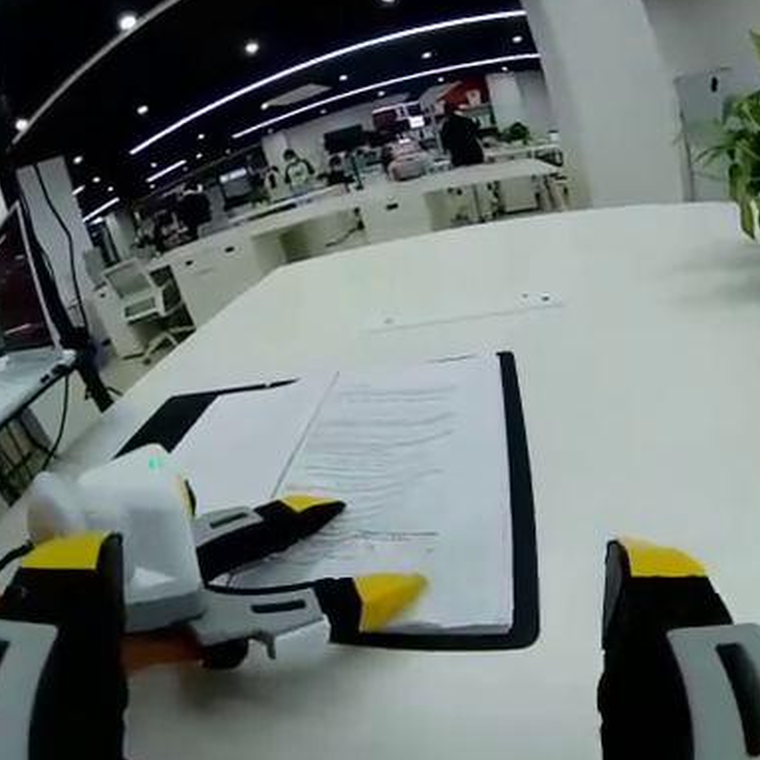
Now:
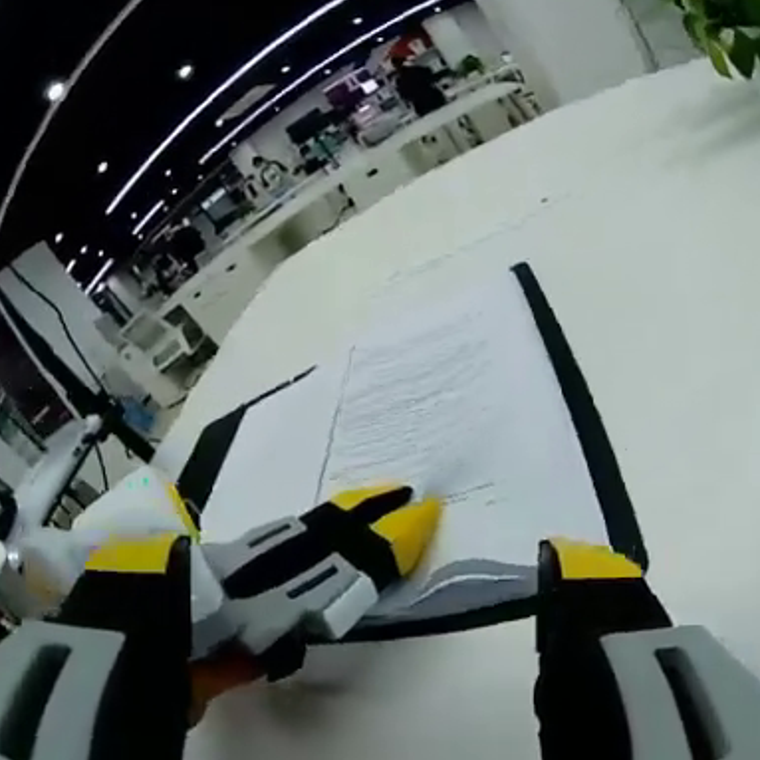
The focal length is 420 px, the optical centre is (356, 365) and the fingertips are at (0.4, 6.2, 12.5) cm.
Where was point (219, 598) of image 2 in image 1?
[197, 581]
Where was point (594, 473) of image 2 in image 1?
[516, 557]
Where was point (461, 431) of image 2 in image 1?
[416, 484]
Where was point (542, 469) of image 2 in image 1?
[478, 539]
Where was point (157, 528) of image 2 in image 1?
[149, 508]
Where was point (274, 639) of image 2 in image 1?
[223, 640]
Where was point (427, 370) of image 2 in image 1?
[397, 421]
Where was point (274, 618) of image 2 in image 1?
[230, 622]
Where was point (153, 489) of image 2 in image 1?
[165, 474]
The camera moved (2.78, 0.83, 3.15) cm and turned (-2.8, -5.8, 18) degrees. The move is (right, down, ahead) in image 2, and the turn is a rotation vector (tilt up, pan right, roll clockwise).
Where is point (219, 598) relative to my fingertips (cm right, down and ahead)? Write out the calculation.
In image 1: (197, 581)
Lens distortion: too large to triangulate
Depth ≈ 13.6 cm
Right of the camera ≈ -5.2 cm
Down from the camera ≈ 8.9 cm
From the fingertips = (right, down, depth) − fingertips = (-5.2, 8.9, 13.6) − (0.4, 6.2, 12.5) = (-5.6, 2.7, 1.1) cm
Between the fingers? no
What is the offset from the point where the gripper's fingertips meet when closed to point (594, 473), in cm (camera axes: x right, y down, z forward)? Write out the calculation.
In image 1: (516, 557)
Lens distortion: noticeable, but triangulation still works here
Without the rotation = (516, 557) rotated by (2.8, 5.8, -18) degrees = (614, 475)
Disparity in x = 614 − 594 = 20 px
Pixels from centre = 614 − 356 = 258 px
Depth = (focal length × move right − pixels from centre × move ahead) / disparity = (420 × 2.78 − 258 × 3.15) / 20 = (1167.6 − 812.7) / 20 = 354.9 / 20 = 17.7 cm
Right of the camera ≈ 11.7 cm
Down from the camera ≈ 5.2 cm
From the fingertips = (right, down, depth) − fingertips = (11.7, 5.2, 17.7) − (0.4, 6.2, 12.5) = (11.3, -1.0, 5.2) cm
Between the fingers? no
